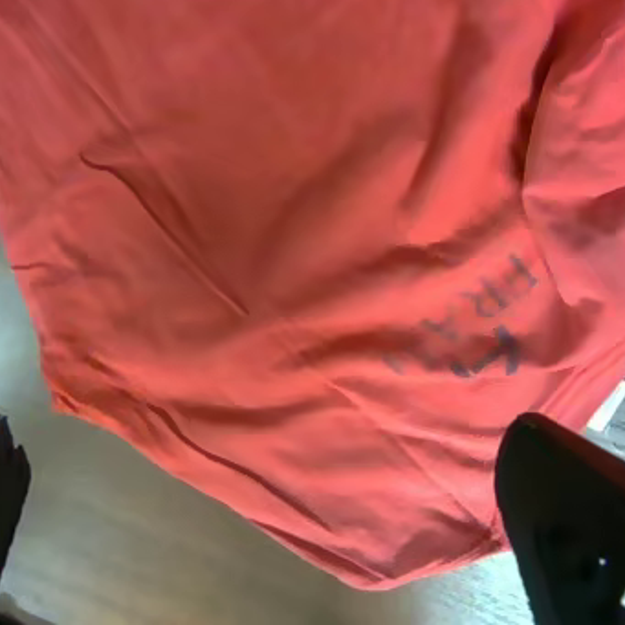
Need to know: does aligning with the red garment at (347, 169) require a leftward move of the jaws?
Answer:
no
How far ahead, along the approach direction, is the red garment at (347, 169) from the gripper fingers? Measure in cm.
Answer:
26.5
